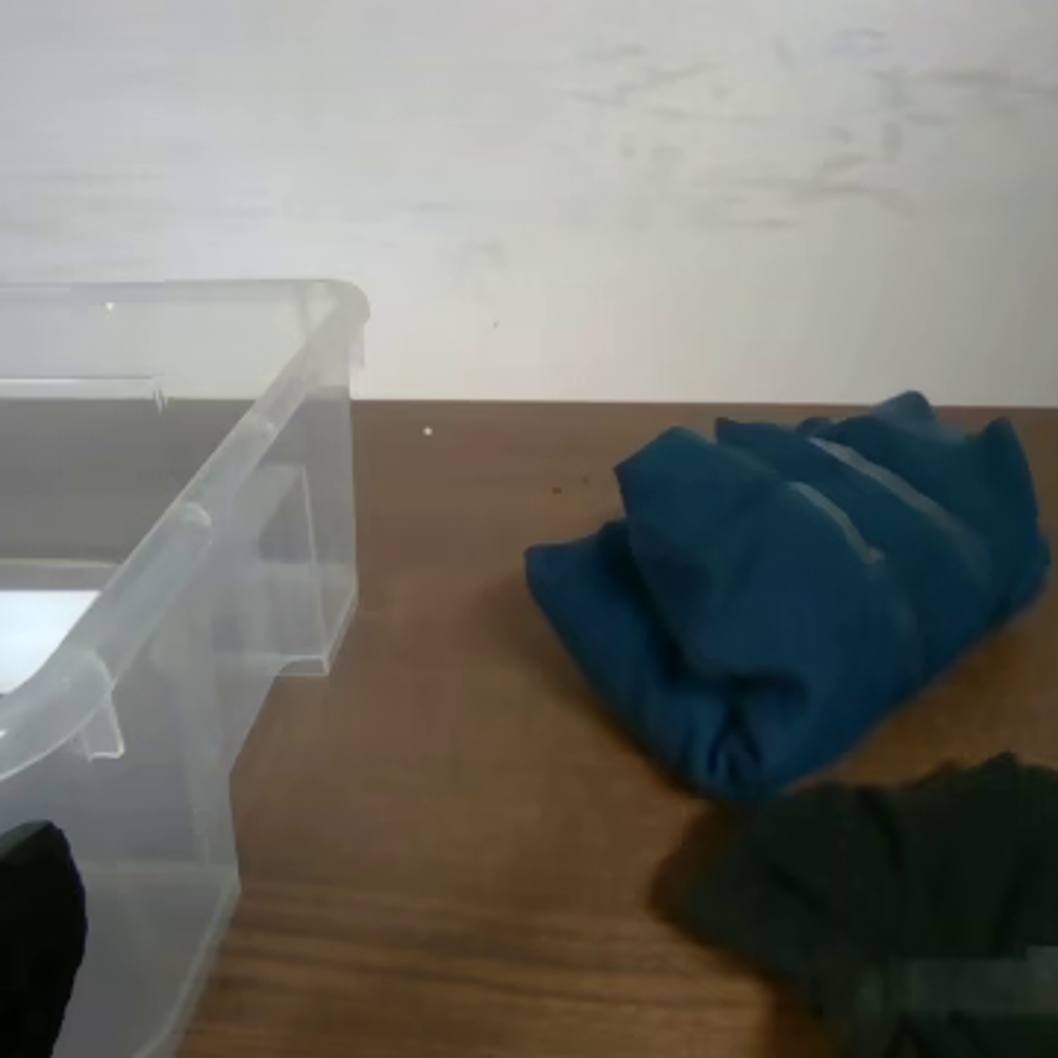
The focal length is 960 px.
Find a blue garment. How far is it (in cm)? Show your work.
Location: (824, 548)
Edge pixels: (702, 435), (911, 693)
Size in the image = √((911 - 702)² + (693 - 435)²) = 332 px
Actual size ≈ 11.3 cm
Depth = focal length · actual size / size in the image = 960 · 11.3 / 332 = 32.7 cm
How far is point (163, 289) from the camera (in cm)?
39.7
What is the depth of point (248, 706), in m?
0.336
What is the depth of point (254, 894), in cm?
29.3
